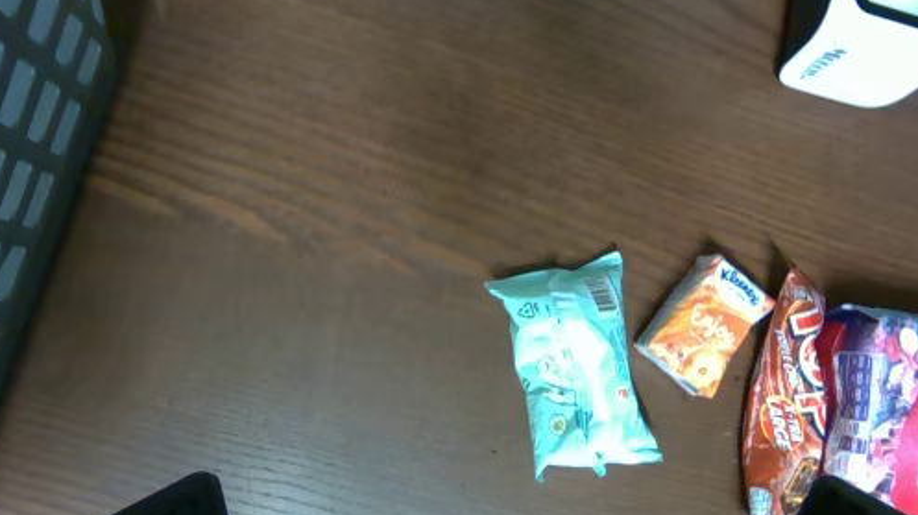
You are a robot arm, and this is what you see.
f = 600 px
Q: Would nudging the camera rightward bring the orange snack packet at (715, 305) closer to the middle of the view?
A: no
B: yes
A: B
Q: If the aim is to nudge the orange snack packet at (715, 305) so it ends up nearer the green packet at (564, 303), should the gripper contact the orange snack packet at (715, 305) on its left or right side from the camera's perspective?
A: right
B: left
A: A
